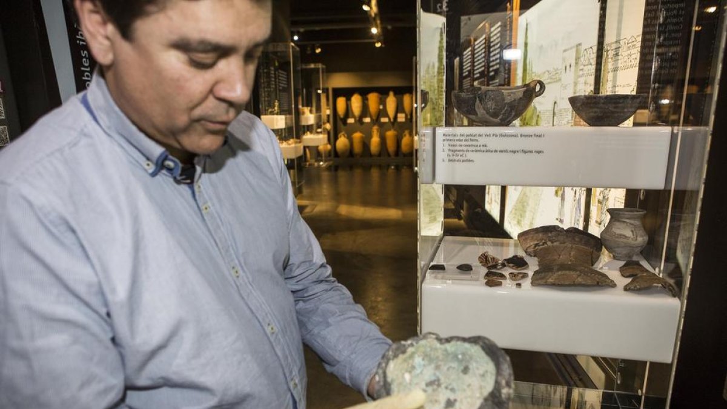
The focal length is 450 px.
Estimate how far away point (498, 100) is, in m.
1.374
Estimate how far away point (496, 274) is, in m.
1.432
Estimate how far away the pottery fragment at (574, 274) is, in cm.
133.5
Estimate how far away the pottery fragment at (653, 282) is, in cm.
130.7
